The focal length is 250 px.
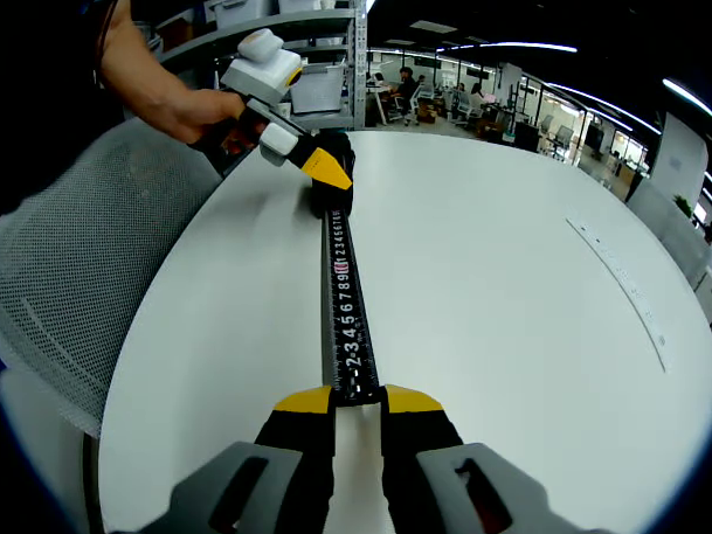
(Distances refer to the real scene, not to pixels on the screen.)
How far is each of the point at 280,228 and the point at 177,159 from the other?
0.237 m

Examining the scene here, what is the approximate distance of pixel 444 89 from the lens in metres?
4.340

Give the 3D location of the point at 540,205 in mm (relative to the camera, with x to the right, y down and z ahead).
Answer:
(310, -105, 322)

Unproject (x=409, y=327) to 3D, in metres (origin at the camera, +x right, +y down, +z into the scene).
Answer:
(0.038, 0.043, 0.169)

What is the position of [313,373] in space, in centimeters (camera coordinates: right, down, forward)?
(-2.7, 6.7, 14.5)

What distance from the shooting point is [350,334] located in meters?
0.141

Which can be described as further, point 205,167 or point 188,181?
point 205,167

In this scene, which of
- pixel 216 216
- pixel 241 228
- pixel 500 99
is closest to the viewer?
pixel 241 228

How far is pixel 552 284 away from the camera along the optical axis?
0.194 meters

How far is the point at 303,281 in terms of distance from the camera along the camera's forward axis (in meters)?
0.203

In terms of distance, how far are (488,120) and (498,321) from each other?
5.201 m

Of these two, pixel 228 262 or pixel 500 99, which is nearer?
pixel 228 262

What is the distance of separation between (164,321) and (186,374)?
0.064 metres

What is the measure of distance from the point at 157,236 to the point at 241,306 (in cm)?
19.8

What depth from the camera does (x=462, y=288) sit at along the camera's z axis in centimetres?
19.6

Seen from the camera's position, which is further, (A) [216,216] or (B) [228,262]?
(A) [216,216]

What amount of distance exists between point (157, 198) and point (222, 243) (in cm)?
14.5

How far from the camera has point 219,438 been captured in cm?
10.7

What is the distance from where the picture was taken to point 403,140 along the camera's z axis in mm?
533

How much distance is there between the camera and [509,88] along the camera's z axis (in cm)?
358.3

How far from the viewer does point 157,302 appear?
182 millimetres

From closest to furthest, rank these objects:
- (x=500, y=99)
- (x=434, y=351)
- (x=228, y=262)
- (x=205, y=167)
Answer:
(x=434, y=351)
(x=228, y=262)
(x=205, y=167)
(x=500, y=99)

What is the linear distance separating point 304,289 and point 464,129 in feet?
17.519
